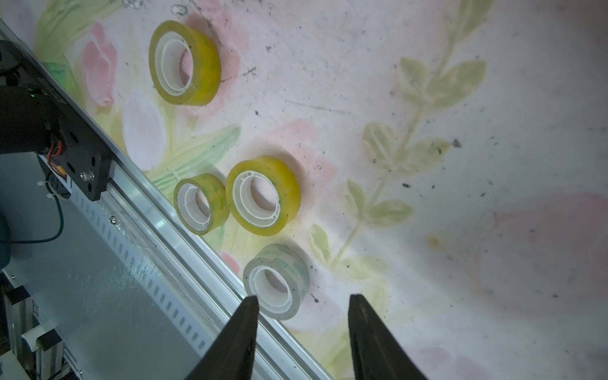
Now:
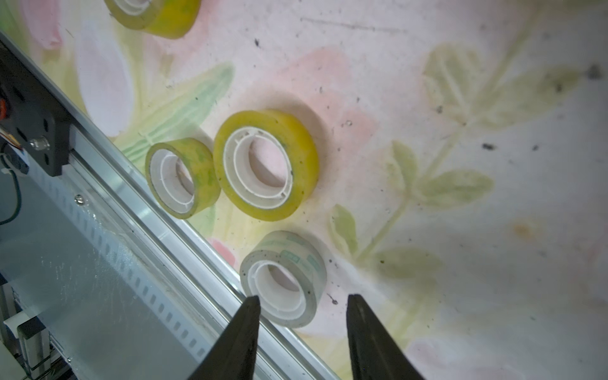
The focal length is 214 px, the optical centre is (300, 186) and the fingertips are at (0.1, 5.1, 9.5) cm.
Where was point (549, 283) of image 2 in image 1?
[457, 279]
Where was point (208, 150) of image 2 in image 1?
[221, 183]
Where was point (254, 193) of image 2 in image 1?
[254, 215]
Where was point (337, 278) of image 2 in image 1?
[317, 281]
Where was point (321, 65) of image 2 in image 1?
[299, 129]
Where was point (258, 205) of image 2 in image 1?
[257, 224]
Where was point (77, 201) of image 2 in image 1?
[111, 221]
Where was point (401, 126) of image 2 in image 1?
[351, 170]
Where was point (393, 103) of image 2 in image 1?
[346, 155]
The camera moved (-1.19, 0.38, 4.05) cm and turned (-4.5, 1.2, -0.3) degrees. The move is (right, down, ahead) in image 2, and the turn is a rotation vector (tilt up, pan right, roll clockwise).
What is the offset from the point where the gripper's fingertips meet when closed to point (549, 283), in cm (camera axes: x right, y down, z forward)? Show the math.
In image 1: (457, 279)
Lens distortion: small
Corrected for the turn = (457, 279) rotated by (4.5, -1.2, 0.3) degrees = (445, 259)
Disparity in x = 445 - 549 = -104 px
Pixels from centre = 445 - 300 = 145 px
Depth = (focal length * move right - pixels from centre * move ahead) / disparity = (214 * (-1.19) - 145 * 4.05) / (-104) = (-254.66 - 587.25) / (-104) = -841.91 / (-104) = 8.1 cm
Right of the camera: about 9.5 cm
Down from the camera: about 3.5 cm
From the fingertips = (right, down, depth) - fingertips = (9.5, 3.5, 8.1) - (0.1, 5.1, 9.5) = (9.4, -1.6, -1.4) cm
Would the fingertips close on that exact spot? no
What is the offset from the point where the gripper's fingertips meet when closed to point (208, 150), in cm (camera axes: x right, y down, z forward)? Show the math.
In image 1: (221, 183)
Lens distortion: small, but non-square pixels can throw off triangulation
Depth: about 12.6 cm
Right of the camera = (x - centre x) * depth / focal length = (208 - 300) * 12.6 / 214 = -5.4 cm
Down from the camera = (y - centre y) * depth / focal length = (150 - 186) * 12.6 / 214 = -2.1 cm
From the fingertips = (right, down, depth) - fingertips = (-5.4, -2.1, 12.6) - (0.1, 5.1, 9.5) = (-5.5, -7.2, 3.1) cm
Would the fingertips close on that exact spot? no
